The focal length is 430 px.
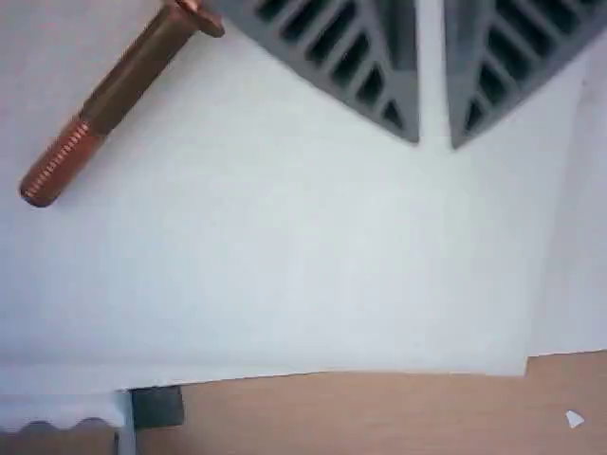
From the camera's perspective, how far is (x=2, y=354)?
0.580 ft

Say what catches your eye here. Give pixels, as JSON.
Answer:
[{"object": "loose copper bolt", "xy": [115, 96]}]
